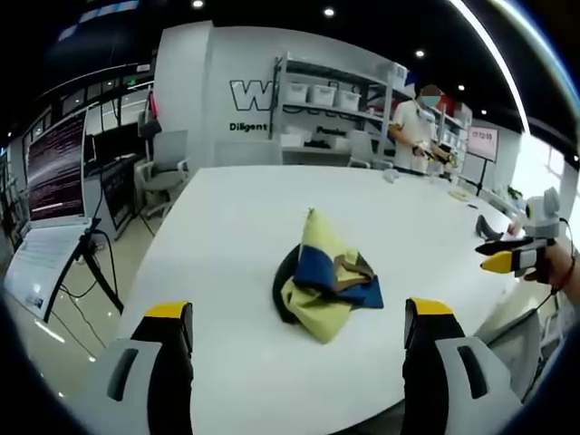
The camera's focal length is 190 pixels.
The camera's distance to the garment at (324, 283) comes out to twenty-seven centimetres.
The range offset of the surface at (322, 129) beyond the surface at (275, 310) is two hundred forty-six centimetres.
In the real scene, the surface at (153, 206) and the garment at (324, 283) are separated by two hundred thirty-nine centimetres, point to point.
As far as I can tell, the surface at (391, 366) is twenty centimetres from the camera.
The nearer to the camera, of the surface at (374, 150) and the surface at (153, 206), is the surface at (153, 206).
